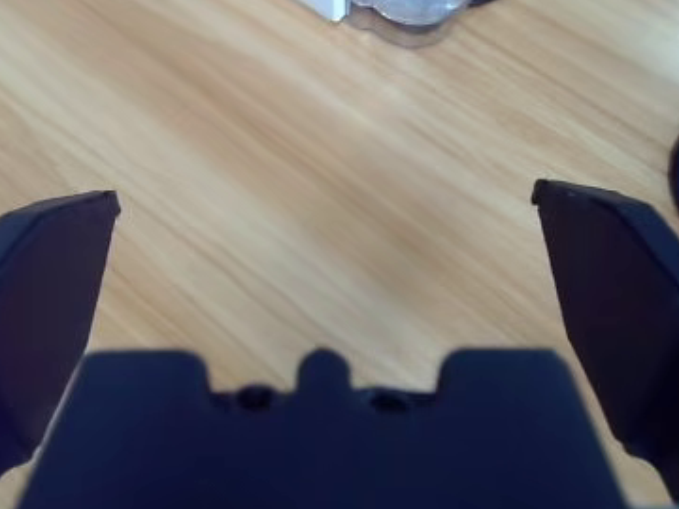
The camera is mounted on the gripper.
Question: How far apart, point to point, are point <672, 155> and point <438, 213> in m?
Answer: 0.153 meters

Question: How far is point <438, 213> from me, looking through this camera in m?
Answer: 0.350 meters

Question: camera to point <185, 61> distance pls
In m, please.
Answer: 0.378 meters

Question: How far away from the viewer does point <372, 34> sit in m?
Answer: 0.380 meters

